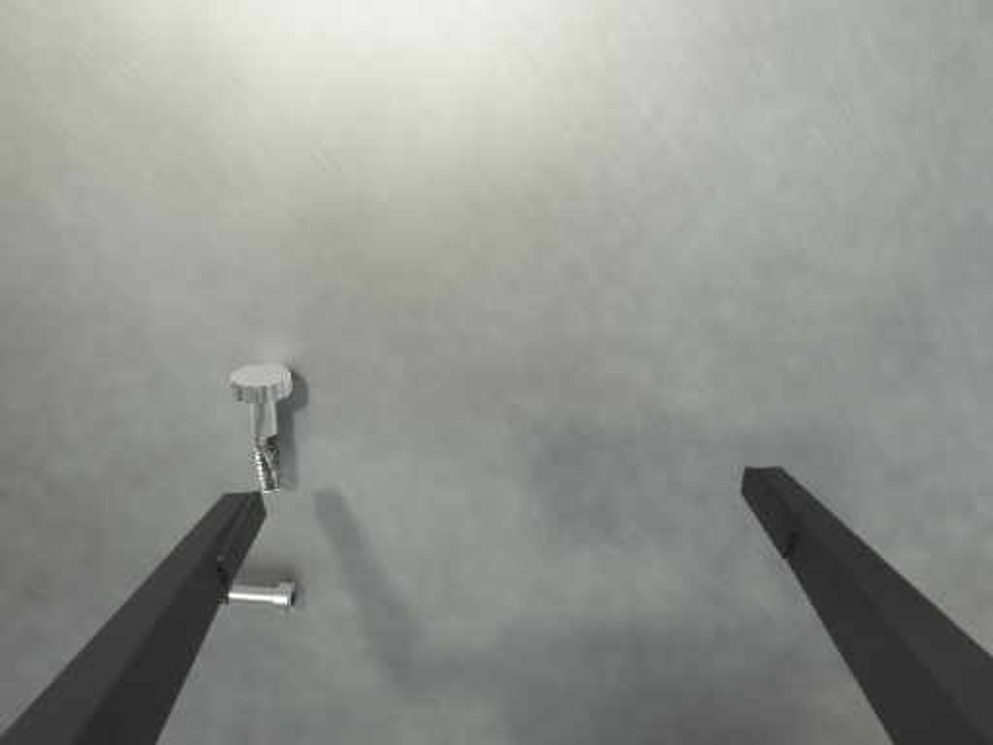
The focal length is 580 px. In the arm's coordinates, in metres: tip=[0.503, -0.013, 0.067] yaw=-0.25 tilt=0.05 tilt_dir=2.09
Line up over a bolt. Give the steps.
Bolt: at (262, 396)
Going straight down, the gripper lands at: (503, 430)
Offset right in the image ≈ -0.058 m
Offset up in the image ≈ 0.019 m
Image right, in the arm's axes = (cos(yaw), sin(yaw)) = (cos(-0.25), sin(-0.25)) = (0.969, -0.247)
Image up, in the arm's axes = (-sin(yaw), cos(yaw)) = (0.247, 0.969)
Move = offset right × image right + offset up × image up = -0.058 × (0.969, -0.247) + 0.019 × (0.247, 0.969) = (-0.052, 0.033) m
New position = tip + move = (0.503, -0.013) + (-0.052, 0.033) = (0.451, 0.020) m
Distance to move = √((-0.052)² + 0.033²) = 0.062 m
Lined up before moving (within 0.02 m)? 0.062 ≥ 0.02, so no
